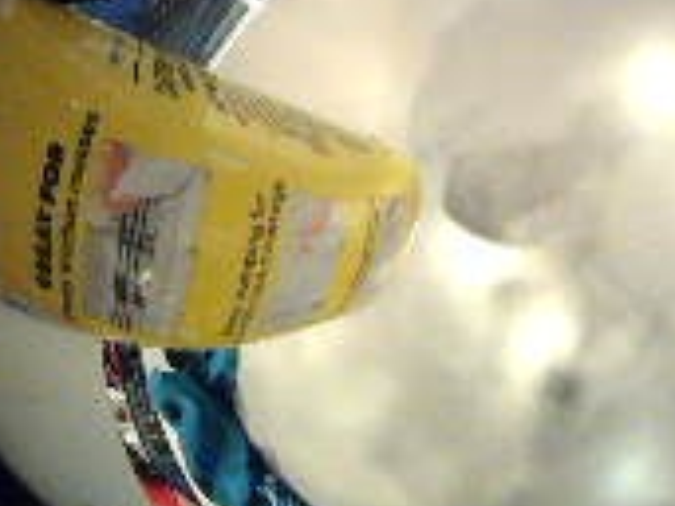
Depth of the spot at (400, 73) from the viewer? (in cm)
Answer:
about 23 cm
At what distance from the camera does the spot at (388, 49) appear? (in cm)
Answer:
about 24 cm
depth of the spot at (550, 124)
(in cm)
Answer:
about 14 cm
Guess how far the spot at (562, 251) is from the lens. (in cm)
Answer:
about 15 cm
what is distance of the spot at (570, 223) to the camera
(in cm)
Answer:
about 15 cm
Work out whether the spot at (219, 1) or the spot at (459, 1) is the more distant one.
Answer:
the spot at (219, 1)
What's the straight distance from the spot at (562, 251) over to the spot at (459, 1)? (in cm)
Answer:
about 23 cm
